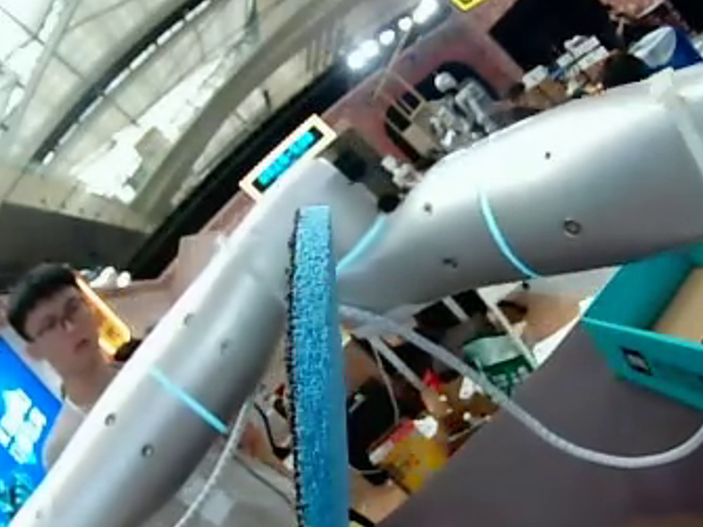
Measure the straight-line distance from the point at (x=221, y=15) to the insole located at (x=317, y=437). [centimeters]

I get 680.3 centimeters.

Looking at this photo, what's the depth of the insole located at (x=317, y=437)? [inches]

The insole located at (x=317, y=437) sits about 2.8 inches away.

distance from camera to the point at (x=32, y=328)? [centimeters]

Looks like 72.5 centimeters.

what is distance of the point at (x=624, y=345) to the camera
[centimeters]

Close to 57.6 centimeters.

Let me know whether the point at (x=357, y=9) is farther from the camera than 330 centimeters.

yes

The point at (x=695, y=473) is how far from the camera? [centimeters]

Close to 39.3 centimeters.

